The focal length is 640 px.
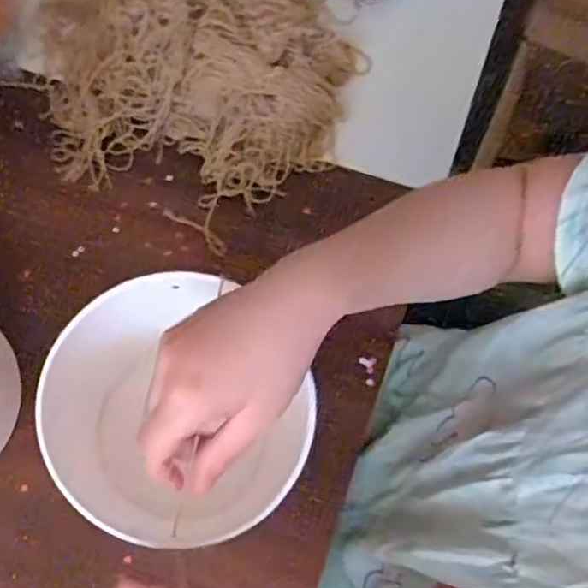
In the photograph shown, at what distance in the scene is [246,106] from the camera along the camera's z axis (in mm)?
561

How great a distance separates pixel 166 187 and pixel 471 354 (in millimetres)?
285

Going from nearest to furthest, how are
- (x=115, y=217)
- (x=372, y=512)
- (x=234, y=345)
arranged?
(x=234, y=345) < (x=372, y=512) < (x=115, y=217)

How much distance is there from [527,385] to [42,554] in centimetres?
35.3

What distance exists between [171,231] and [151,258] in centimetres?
3.0

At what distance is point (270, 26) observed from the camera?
0.586 m

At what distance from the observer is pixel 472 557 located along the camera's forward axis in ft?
1.196

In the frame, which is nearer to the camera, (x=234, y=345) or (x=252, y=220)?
(x=234, y=345)

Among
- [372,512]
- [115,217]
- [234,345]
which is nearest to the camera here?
[234,345]

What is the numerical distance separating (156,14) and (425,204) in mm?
313

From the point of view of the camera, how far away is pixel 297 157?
583 millimetres

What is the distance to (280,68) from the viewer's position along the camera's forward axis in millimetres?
566

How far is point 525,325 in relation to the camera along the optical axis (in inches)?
16.36

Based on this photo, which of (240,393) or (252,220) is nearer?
(240,393)

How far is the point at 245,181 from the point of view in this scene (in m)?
0.561

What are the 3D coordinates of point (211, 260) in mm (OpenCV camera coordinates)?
(-76, -29, 552)

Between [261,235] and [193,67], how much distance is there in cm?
15.7

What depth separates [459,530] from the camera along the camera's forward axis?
387 millimetres

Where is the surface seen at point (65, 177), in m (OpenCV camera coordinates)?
(-0.210, -0.107, 0.553)

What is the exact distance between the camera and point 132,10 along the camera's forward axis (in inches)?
21.70

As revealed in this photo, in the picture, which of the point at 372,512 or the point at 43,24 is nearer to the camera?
the point at 372,512

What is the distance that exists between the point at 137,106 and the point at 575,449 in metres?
0.434

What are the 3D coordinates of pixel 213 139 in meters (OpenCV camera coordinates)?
(-0.076, -0.136, 0.566)
